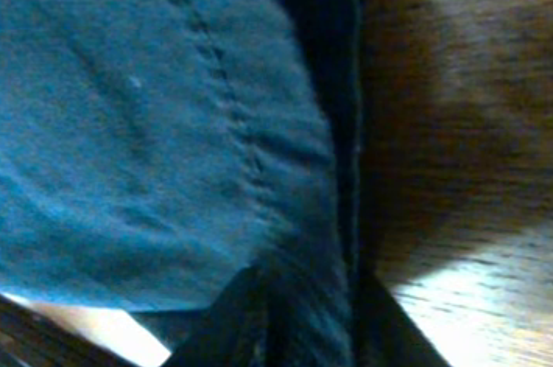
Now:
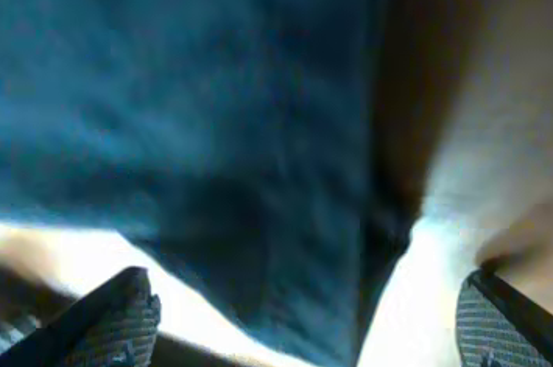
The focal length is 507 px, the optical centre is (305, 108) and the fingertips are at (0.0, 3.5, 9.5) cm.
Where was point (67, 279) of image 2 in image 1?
[104, 339]
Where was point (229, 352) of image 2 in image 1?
out of view
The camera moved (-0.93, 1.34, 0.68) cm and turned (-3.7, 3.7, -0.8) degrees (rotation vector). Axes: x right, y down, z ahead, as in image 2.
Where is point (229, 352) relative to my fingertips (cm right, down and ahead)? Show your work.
In image 1: out of view, so can't triangulate
Depth by eye ≈ 21.9 cm
Right of the camera = (x − centre x) × depth / focal length = (229 − 305) × 21.9 / 507 = -3.3 cm
Down from the camera = (y − centre y) × depth / focal length = (352 − 108) × 21.9 / 507 = 10.5 cm
From the fingertips = (right, down, depth) − fingertips = (-3.3, 10.5, 21.9) − (0.0, 3.5, 9.5) = (-3.3, 7.0, 12.4) cm
Between the fingers? no
